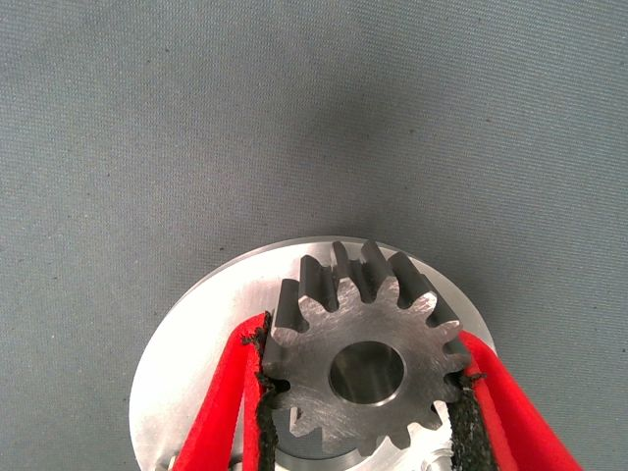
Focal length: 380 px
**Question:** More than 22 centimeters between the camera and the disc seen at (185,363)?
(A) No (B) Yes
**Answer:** A

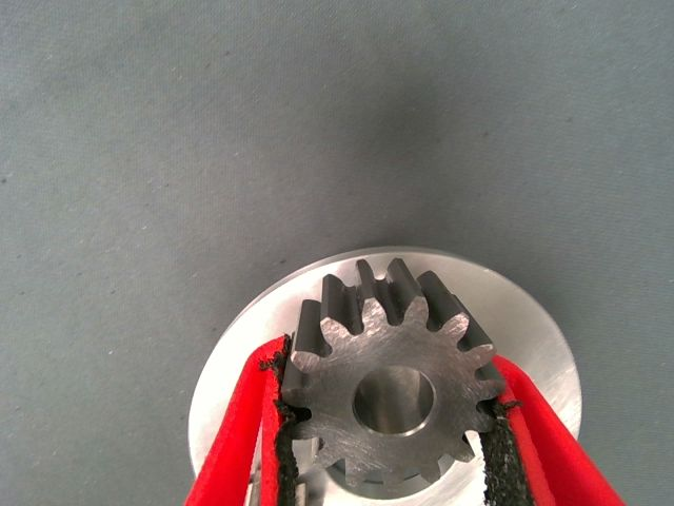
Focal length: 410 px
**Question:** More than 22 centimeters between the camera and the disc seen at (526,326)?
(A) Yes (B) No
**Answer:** B

